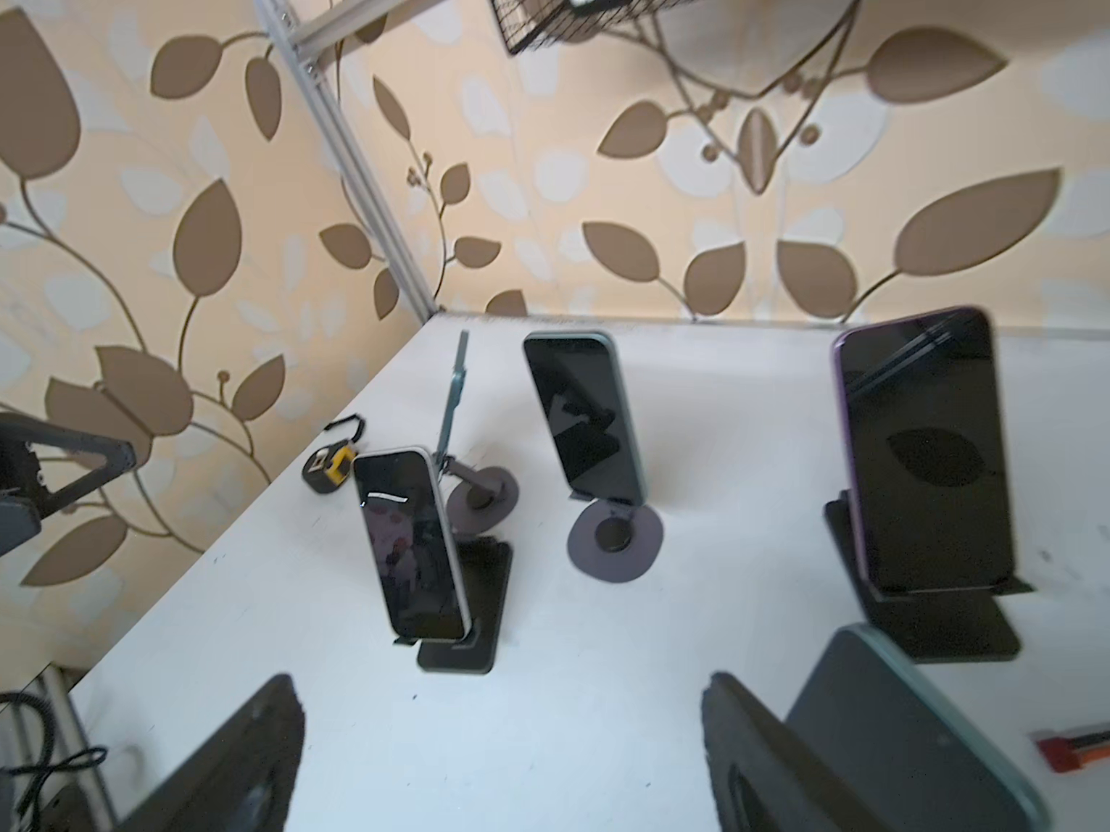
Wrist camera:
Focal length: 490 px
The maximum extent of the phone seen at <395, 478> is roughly 15.1 centimetres.
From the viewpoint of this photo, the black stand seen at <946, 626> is 29.8 centimetres away.
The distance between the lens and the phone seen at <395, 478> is 36.7 centimetres.
